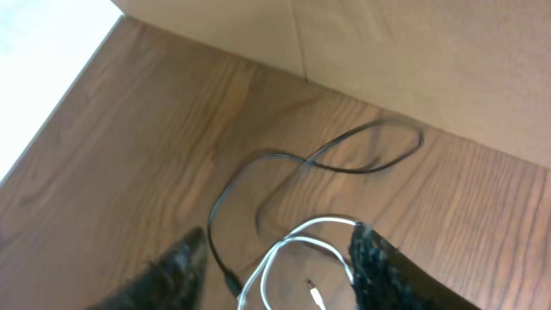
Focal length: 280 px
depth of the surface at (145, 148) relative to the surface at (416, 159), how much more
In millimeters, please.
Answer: 89 mm
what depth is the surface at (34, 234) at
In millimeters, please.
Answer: 450 mm
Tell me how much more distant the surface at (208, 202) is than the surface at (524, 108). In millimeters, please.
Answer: 139 mm
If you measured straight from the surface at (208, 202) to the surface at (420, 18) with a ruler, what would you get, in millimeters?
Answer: 335 mm
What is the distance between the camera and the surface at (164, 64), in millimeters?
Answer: 505 mm
